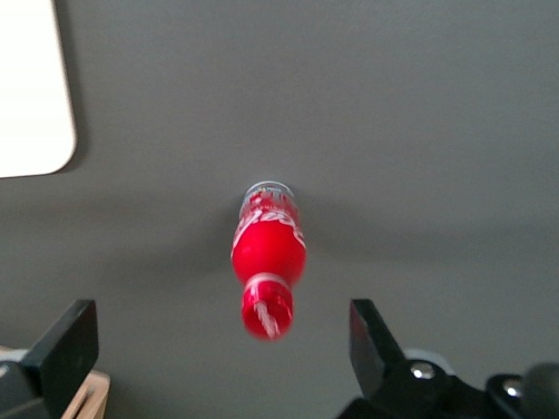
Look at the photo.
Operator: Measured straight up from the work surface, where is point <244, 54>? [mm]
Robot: Its height is 0 mm.
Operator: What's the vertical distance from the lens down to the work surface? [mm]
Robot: The camera is at 374 mm.
